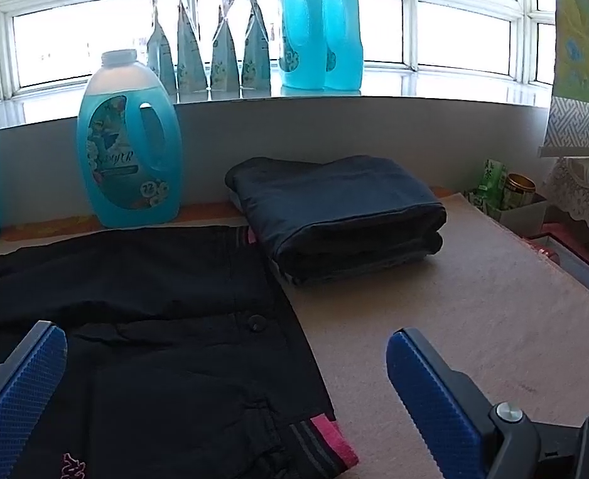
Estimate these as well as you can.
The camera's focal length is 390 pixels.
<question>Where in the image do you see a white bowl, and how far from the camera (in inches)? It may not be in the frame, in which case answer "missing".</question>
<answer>missing</answer>
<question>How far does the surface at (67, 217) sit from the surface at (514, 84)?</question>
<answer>About 77.0 inches</answer>
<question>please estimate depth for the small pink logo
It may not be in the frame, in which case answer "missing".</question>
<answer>About 8.1 inches</answer>
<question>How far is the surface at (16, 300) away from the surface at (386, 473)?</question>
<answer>About 16.4 inches</answer>
